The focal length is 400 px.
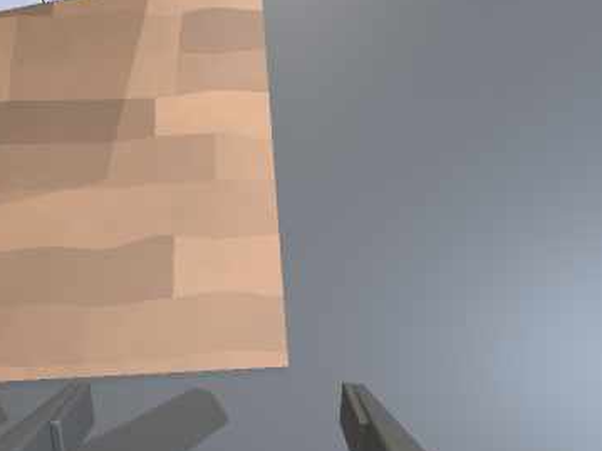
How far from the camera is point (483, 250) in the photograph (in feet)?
0.563

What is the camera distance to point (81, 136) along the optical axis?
172mm

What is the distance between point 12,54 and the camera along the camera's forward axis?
0.607ft

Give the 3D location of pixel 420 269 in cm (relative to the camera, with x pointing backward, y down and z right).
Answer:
(-16.5, 1.9, 4.6)

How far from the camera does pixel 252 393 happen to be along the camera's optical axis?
0.138m

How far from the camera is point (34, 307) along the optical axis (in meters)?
0.140

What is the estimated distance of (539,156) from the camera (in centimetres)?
19.2

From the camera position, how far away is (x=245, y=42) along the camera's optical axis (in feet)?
0.656

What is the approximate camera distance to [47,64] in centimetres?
18.5

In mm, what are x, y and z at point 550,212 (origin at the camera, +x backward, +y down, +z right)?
(-182, -3, 101)

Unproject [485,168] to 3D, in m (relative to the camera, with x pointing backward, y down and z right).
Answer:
(-0.187, -0.022, 0.077)

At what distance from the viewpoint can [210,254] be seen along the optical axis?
157 millimetres
